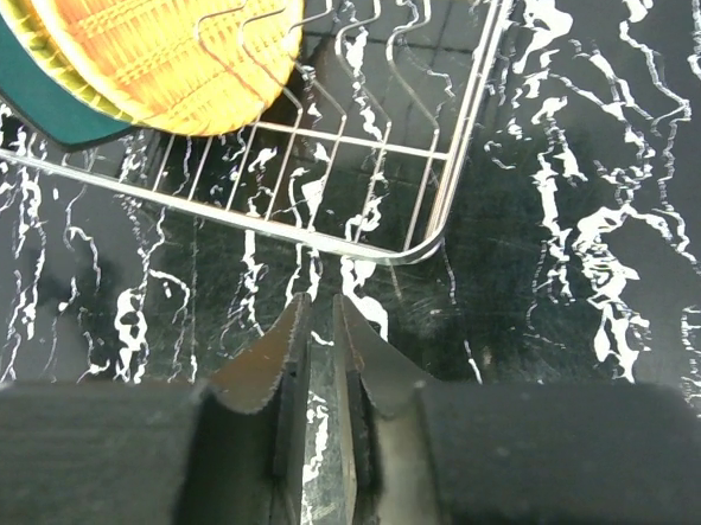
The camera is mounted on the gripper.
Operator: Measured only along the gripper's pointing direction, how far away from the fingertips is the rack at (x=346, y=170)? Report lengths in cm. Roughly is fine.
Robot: 16
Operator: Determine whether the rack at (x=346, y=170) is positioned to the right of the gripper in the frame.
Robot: Yes.
